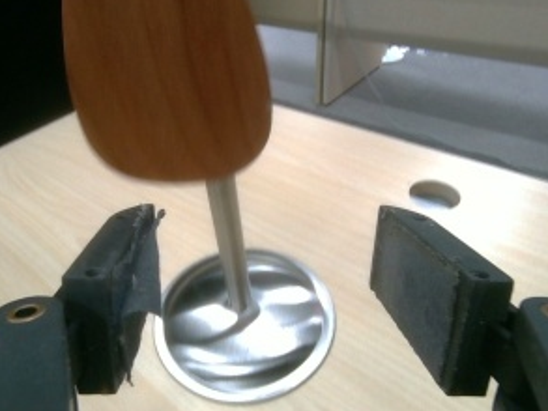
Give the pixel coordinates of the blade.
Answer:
(169, 73)

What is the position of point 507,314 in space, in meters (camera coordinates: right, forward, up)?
(0.040, 0.074, -0.019)

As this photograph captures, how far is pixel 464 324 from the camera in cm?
7.4

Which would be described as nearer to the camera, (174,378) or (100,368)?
(100,368)

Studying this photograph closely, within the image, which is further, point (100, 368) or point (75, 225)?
point (75, 225)

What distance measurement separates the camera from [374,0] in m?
1.730

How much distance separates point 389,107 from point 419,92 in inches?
9.57

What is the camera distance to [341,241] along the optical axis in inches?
15.63

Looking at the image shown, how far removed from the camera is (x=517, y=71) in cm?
241.7

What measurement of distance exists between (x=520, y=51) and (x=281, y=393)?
67.28 inches

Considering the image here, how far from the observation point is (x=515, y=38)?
5.118 ft

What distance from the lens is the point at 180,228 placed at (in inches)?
16.35

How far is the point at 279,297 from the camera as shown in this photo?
1.116 feet

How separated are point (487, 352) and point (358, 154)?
444 millimetres

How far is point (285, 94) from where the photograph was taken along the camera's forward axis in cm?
228.6

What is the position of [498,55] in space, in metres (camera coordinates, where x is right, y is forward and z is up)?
(0.834, 1.622, 0.566)

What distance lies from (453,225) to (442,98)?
2.022m

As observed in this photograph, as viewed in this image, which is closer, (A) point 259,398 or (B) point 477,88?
(A) point 259,398
